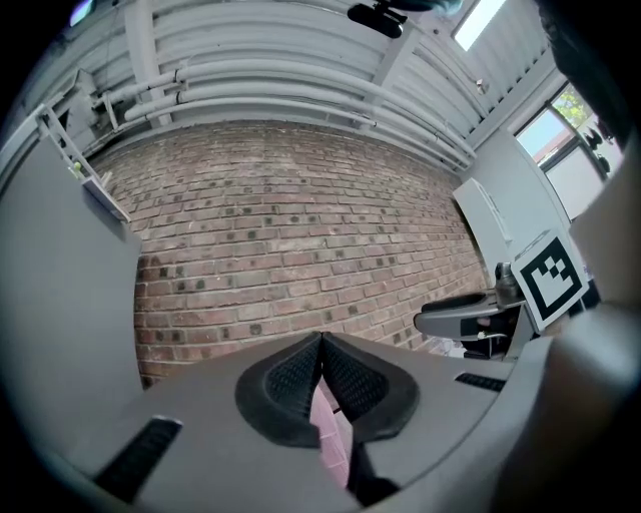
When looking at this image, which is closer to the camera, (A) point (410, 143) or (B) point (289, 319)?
(B) point (289, 319)

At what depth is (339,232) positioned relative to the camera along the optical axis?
68.0 centimetres

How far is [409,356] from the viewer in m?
0.064

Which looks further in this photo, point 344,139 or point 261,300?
point 344,139

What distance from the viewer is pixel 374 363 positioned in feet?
0.207

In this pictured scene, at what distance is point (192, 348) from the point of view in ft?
1.223

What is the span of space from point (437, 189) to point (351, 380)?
70.27 inches

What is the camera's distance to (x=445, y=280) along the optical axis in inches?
31.07

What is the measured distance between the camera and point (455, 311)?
0.414ft

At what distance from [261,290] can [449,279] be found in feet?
3.555

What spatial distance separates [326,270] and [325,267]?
13mm

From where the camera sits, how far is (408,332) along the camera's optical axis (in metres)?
0.598

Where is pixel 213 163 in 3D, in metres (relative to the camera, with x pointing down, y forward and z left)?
(-0.507, 0.644, 0.581)

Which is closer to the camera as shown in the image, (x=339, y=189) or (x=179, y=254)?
(x=179, y=254)

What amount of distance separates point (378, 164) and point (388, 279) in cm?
90.1

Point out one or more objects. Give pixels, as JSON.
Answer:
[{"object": "organizer", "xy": [333, 434]}]

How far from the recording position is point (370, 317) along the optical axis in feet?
1.897

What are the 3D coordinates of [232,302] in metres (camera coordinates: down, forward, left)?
(0.156, 0.465, 0.301)
